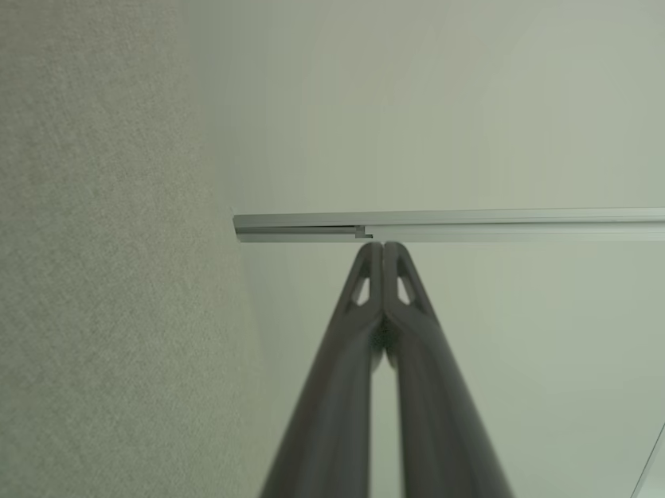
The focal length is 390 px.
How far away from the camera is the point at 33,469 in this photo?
189 millimetres

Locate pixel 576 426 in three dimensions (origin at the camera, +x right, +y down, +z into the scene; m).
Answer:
(0.537, 0.395, 0.801)

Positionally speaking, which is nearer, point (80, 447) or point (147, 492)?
point (80, 447)

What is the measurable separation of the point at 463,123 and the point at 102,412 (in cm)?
54.1

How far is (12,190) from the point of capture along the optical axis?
0.591ft

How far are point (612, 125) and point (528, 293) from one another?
323 mm

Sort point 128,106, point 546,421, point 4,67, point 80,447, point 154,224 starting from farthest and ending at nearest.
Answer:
1. point 546,421
2. point 154,224
3. point 128,106
4. point 80,447
5. point 4,67

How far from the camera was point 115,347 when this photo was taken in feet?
0.79

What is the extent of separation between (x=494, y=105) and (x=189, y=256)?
18.43 inches

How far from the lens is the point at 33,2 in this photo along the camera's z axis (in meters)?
0.19

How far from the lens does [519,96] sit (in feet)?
1.74

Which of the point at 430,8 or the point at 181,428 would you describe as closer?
the point at 181,428

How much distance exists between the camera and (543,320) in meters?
0.70

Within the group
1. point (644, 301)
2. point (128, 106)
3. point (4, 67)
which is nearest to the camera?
point (4, 67)

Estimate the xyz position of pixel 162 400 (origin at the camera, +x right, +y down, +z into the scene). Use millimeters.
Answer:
(-110, 100, 280)

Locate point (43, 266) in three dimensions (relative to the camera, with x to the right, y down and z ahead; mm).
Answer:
(-129, 7, 195)

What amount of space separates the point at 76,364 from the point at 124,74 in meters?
0.17

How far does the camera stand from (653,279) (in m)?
0.63

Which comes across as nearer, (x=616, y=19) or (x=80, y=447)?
(x=80, y=447)

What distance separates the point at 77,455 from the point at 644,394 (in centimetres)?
97.1

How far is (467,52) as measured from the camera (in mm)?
516

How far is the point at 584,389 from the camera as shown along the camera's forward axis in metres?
0.76

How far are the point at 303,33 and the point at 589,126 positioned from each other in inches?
17.57
